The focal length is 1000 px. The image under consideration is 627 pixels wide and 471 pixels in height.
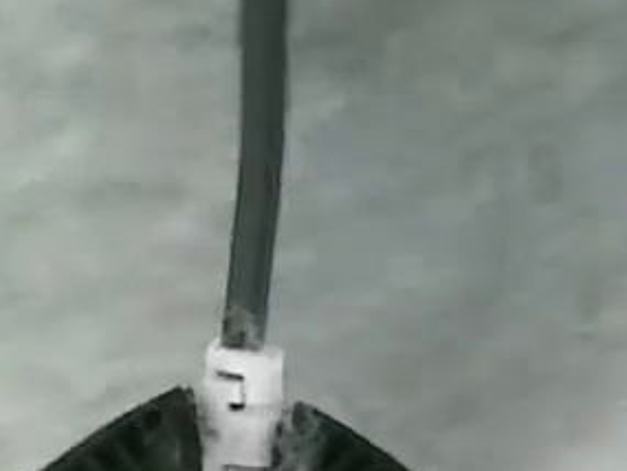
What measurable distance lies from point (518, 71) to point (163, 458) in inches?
3.28

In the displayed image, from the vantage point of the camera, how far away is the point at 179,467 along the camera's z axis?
0.376ft

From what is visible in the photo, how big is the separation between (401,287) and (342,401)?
0.113ft

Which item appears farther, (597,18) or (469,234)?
(469,234)

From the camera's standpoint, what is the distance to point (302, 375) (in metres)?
0.202

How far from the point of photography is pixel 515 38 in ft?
0.506

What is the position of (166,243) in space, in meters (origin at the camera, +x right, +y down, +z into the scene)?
(-0.026, 0.001, 0.178)

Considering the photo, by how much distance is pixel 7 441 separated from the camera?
21.3cm

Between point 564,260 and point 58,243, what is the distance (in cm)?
9.2

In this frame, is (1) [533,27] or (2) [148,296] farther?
(2) [148,296]

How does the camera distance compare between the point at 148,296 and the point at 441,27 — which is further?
the point at 148,296

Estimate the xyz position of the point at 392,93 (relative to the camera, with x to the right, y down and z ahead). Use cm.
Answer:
(1.3, -2.2, 15.9)

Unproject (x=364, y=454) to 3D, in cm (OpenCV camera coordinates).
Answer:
(0.6, 2.6, 11.6)

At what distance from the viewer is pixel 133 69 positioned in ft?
0.507

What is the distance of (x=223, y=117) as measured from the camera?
16.1 cm

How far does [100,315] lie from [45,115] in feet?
0.150

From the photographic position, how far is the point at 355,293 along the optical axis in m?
0.188

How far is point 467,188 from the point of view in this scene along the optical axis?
172 millimetres

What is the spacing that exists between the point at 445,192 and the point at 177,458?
0.252 ft

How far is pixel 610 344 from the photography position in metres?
0.199

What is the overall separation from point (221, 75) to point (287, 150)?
0.018m
